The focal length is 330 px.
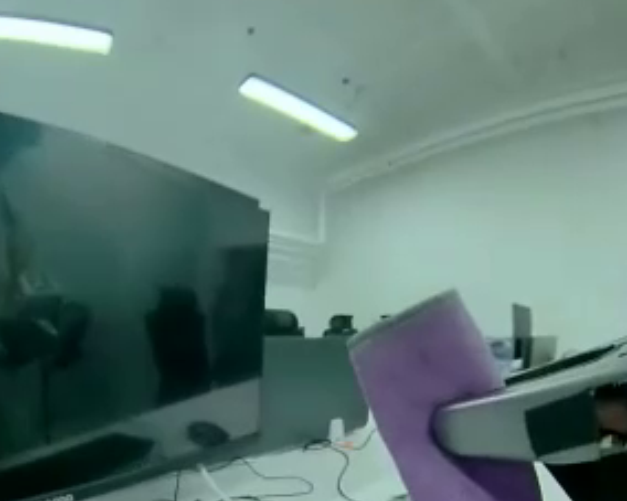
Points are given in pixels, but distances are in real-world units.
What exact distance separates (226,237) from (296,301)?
12.197 ft

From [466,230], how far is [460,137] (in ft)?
3.007

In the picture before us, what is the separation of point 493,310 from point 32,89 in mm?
4609

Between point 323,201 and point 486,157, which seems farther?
point 323,201

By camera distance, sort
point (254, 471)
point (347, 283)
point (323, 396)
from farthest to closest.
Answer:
1. point (347, 283)
2. point (323, 396)
3. point (254, 471)

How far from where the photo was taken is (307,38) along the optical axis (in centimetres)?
277.9

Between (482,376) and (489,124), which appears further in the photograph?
(489,124)

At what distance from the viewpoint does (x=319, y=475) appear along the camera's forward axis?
52.0cm

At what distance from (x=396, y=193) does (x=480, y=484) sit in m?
3.872

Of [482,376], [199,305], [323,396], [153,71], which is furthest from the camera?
[153,71]

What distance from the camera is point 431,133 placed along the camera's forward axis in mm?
3623

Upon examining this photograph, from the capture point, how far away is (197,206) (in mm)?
399

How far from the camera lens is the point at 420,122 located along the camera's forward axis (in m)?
3.823

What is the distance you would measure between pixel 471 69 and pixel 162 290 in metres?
3.633

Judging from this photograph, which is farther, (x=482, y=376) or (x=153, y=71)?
(x=153, y=71)

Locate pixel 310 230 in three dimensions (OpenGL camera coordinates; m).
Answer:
(-0.038, 0.250, -4.278)

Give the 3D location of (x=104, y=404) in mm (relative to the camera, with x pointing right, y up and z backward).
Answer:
(-206, -145, -263)

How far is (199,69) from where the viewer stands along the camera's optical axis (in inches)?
113.85

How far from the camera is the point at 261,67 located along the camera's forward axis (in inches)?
118.71

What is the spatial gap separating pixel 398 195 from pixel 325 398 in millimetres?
3371

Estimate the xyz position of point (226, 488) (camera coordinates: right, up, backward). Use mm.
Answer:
(-136, -387, -439)

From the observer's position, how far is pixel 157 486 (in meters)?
0.415

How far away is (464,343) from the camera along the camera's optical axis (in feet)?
0.510
